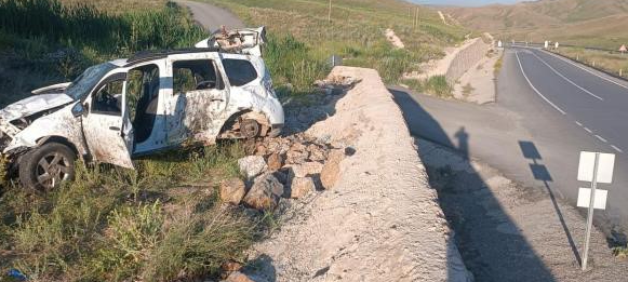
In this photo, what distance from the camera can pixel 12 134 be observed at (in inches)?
291

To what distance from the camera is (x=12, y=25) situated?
17687mm

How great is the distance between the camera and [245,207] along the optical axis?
24.5ft

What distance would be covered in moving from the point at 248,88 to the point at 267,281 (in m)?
4.70

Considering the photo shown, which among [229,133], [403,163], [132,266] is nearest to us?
[132,266]

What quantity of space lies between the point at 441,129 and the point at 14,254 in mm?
11670

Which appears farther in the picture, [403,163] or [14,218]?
[403,163]

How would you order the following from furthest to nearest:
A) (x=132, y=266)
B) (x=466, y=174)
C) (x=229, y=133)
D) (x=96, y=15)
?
(x=96, y=15) → (x=466, y=174) → (x=229, y=133) → (x=132, y=266)

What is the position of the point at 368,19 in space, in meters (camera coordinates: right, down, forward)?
(6.61, -14.88, 73.97)

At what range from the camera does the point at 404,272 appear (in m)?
5.03

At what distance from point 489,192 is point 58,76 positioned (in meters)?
10.2

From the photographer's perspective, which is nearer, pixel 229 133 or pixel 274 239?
pixel 274 239

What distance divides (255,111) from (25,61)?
764cm

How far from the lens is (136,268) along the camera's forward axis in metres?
5.65

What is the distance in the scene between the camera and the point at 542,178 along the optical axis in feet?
37.5

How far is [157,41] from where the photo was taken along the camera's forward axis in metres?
22.6

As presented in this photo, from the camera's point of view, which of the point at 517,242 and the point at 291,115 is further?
the point at 291,115

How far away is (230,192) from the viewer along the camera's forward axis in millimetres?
7550

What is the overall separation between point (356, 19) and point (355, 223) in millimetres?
68019

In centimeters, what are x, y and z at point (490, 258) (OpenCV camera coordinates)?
(222, 149, 771)

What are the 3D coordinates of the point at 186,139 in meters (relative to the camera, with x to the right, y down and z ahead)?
(-1.95, -0.02, 9.07)

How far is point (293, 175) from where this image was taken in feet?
29.5

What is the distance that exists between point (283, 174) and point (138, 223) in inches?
122
